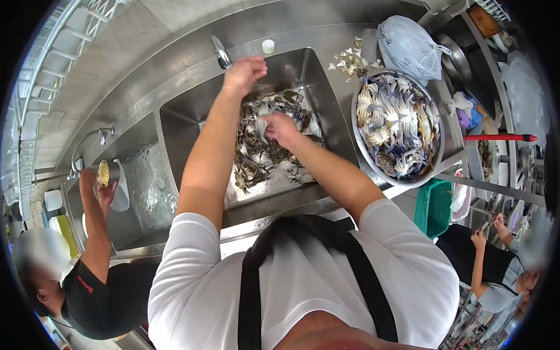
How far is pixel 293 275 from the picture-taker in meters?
0.202

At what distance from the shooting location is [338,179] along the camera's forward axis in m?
0.365

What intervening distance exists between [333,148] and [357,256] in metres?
0.673

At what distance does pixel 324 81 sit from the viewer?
551 millimetres

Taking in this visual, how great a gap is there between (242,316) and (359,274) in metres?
0.143

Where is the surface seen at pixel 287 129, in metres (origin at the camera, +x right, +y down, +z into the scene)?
(0.019, -0.115, 0.458)

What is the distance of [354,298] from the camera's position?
150 mm

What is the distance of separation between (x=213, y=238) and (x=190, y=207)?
75 mm

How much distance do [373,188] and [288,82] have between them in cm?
71.9

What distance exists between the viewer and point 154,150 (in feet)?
2.463

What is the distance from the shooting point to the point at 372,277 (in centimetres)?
16.8

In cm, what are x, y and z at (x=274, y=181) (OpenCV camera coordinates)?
(-2.7, 3.2, 90.8)

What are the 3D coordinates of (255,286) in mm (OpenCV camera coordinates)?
(-30, 136, 191)

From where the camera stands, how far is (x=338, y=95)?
53.2 centimetres

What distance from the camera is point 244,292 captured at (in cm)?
17.9

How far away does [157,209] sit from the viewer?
785 millimetres
